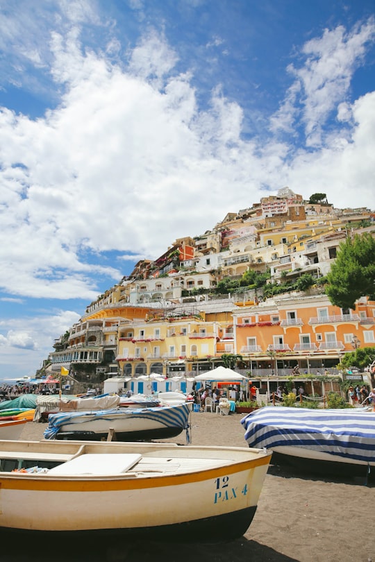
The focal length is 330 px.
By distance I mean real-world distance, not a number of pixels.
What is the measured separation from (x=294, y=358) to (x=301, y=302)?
5181 mm

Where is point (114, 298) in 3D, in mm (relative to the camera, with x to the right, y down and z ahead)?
(-14693, 3551, 66688)

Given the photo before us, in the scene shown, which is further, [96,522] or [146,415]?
[146,415]

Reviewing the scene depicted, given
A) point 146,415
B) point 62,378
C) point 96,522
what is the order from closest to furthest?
point 96,522 → point 146,415 → point 62,378

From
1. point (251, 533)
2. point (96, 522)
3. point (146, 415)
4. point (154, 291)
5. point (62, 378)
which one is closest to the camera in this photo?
point (96, 522)

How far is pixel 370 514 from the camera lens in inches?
230

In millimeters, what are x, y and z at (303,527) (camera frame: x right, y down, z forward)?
(1888, 4031, 5430)

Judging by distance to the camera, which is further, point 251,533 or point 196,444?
point 196,444

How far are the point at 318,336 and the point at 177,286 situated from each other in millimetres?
31796

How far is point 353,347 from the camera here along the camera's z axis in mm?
26312

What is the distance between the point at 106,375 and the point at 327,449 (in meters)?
37.5

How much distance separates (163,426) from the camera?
1168 cm

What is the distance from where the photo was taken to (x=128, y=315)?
49.5 meters

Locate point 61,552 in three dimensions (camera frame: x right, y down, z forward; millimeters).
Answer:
(-1863, 4018, 4914)

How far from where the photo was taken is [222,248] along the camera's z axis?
70.2 m

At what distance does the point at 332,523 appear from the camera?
219 inches

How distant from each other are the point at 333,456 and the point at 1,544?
22.2ft

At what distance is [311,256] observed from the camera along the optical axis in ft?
153

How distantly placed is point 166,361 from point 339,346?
1729 centimetres

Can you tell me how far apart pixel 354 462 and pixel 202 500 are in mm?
4668

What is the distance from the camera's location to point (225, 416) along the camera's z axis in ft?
62.1

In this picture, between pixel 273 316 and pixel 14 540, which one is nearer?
pixel 14 540

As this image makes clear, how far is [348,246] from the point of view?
23.8m
